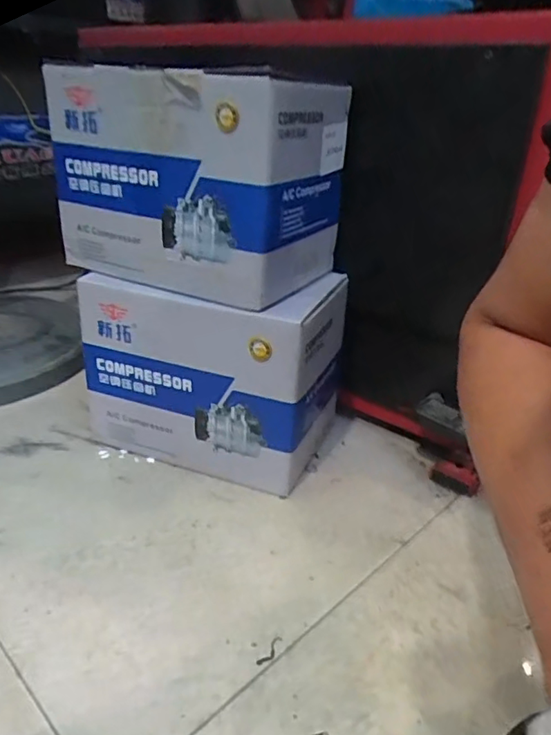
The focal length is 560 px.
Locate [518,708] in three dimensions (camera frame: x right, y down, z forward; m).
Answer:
(0.184, 0.258, 0.424)

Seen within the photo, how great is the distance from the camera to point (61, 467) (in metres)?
0.68

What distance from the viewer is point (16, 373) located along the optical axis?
0.82 meters

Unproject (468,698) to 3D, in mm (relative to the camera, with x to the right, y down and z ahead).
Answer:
(150, 257, 436)

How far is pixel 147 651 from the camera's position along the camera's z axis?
0.46m

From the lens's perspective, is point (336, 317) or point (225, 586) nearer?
point (225, 586)

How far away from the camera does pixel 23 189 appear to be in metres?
1.10

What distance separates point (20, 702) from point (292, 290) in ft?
1.45

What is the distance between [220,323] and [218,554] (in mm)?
235

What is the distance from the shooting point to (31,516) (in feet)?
1.96

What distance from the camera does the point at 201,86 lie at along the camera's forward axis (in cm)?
50.3

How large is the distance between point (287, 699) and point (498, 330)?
319mm

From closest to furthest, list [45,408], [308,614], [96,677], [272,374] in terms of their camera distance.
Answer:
[96,677], [308,614], [272,374], [45,408]

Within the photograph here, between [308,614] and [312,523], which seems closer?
[308,614]

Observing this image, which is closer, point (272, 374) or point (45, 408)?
point (272, 374)

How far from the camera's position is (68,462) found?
686mm

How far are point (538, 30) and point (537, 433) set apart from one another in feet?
1.52

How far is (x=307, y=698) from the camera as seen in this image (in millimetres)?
432

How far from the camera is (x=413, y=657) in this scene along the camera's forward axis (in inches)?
18.53

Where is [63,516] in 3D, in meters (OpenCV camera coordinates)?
(-0.227, 0.160, 0.603)

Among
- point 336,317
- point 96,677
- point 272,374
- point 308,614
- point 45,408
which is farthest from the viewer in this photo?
point 45,408

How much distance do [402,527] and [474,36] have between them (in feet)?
1.77

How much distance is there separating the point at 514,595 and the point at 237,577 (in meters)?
0.26
